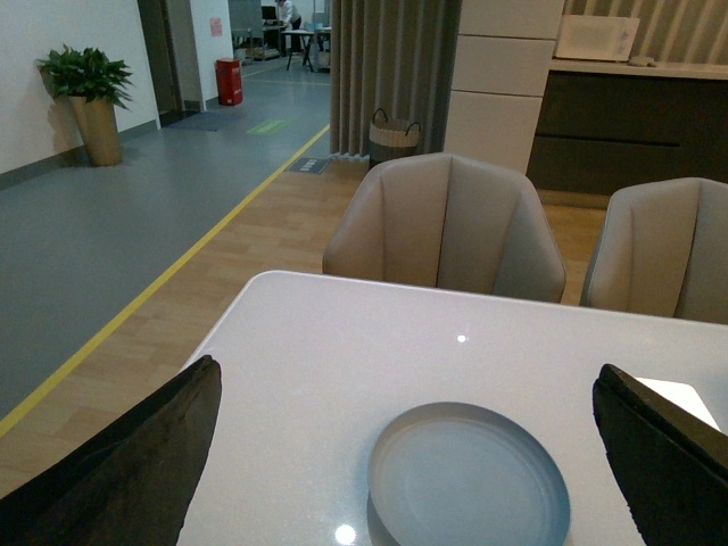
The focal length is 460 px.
What's the depth to the spot at pixel (163, 499)?
7.8 centimeters
For the log: distance between the spot at pixel (380, 342) and the plate seen at (469, 479)?
26.2 centimeters
Which is nearest the camera out of the spot at pixel (320, 511) and the spot at pixel (179, 451)?
the spot at pixel (179, 451)
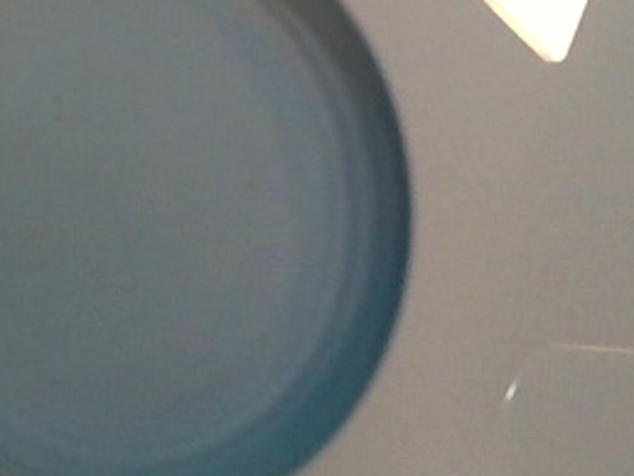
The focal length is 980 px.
What's the depth to the plate seen at (129, 217)?
32.4 centimeters
For the log: distance between the plate seen at (129, 217) and the spot at pixel (266, 379)?
7.9 centimeters
Which is nearest the camera out of the spot at pixel (249, 332) and the spot at pixel (546, 6)?
the spot at pixel (249, 332)
